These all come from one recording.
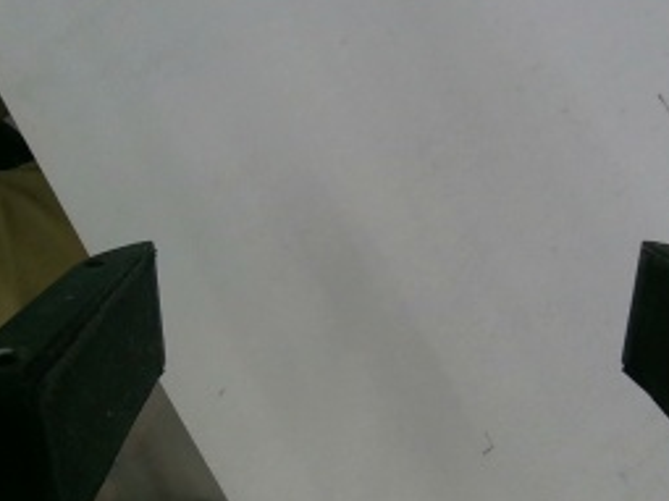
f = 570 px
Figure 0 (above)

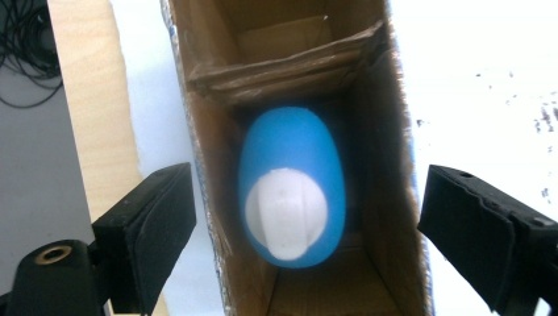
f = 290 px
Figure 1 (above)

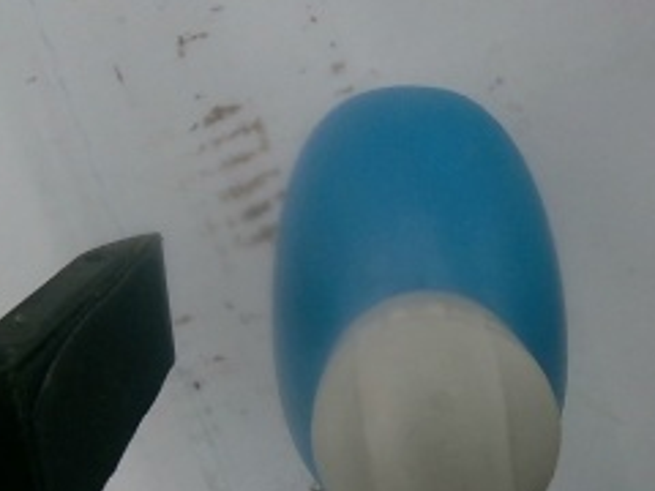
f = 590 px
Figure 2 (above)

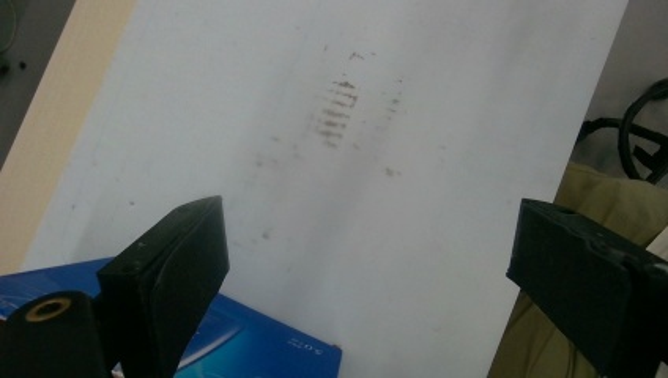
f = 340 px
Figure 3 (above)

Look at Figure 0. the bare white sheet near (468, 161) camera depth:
237 mm
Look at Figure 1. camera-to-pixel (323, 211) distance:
112 mm
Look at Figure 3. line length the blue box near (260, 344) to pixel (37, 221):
320 mm
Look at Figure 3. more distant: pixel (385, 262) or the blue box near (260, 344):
pixel (385, 262)
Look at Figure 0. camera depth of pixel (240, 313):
237 mm
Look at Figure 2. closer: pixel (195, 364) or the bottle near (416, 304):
the bottle near (416, 304)
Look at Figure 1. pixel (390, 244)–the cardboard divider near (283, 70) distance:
124 mm
